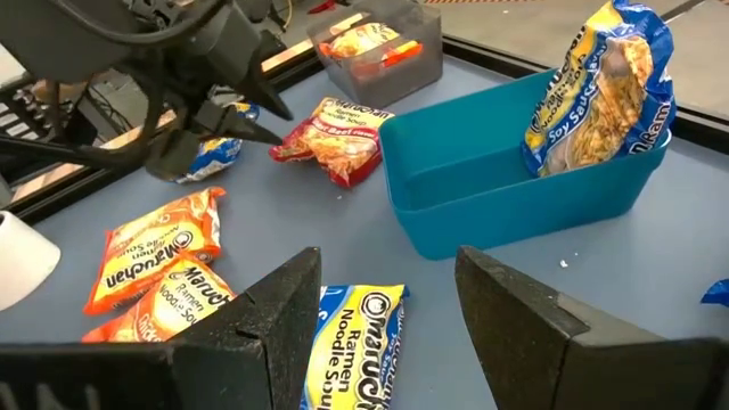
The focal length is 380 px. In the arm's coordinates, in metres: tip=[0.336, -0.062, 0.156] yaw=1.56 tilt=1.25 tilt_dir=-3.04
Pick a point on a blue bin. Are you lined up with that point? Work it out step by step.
Blue bin: pixel (469, 199)
Where the gripper would land if lowered straight down: below the image
Offset right in the image: about 0.032 m
Offset up in the image: about 0.116 m
Image right, in the arm's axes = (cos(yaw), sin(yaw)) = (cos(1.56), sin(1.56)) = (0.011, 1.000)
Image up, in the arm's axes = (-sin(yaw), cos(yaw)) = (-1.000, 0.011)
Move = offset right * image right + offset up * image up = 0.032 * (0.011, 1.000) + 0.116 * (-1.000, 0.011) = (-0.116, 0.033) m
New position = tip + move = (0.336, -0.062) + (-0.116, 0.033) = (0.220, -0.029) m
Distance to move = sqrt((-0.116)^2 + 0.033^2) = 0.121 m
Lined up (within 0.02 m)? 0.121 >= 0.02, so no
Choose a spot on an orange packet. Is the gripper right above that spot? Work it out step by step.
Orange packet: pixel (178, 228)
Where the gripper would land if lowered straight down: below the image
Offset right in the image: about -0.242 m
Offset up in the image: about 0.195 m
Image right, in the arm's axes = (cos(yaw), sin(yaw)) = (cos(1.56), sin(1.56)) = (0.011, 1.000)
Image up, in the arm's axes = (-sin(yaw), cos(yaw)) = (-1.000, 0.011)
Move = offset right * image right + offset up * image up = -0.242 * (0.011, 1.000) + 0.195 * (-1.000, 0.011) = (-0.198, -0.240) m
New position = tip + move = (0.336, -0.062) + (-0.198, -0.240) = (0.138, -0.302) m
Distance to move = sqrt((-0.198)^2 + (-0.240)^2) = 0.311 m
Lined up (within 0.02 m)? 0.311 >= 0.02, so no
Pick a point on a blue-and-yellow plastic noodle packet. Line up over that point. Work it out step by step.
Blue-and-yellow plastic noodle packet: pixel (219, 154)
Where the gripper would land if lowered straight down: below the image
Offset right in the image: about -0.226 m
Offset up in the image: about 0.307 m
Image right, in the arm's axes = (cos(yaw), sin(yaw)) = (cos(1.56), sin(1.56)) = (0.011, 1.000)
Image up, in the arm's axes = (-sin(yaw), cos(yaw)) = (-1.000, 0.011)
Move = offset right * image right + offset up * image up = -0.226 * (0.011, 1.000) + 0.307 * (-1.000, 0.011) = (-0.309, -0.223) m
New position = tip + move = (0.336, -0.062) + (-0.309, -0.223) = (0.027, -0.285) m
Distance to move = sqrt((-0.309)^2 + (-0.223)^2) = 0.381 m
Lined up already (within 0.02 m)? 0.381 >= 0.02, so no
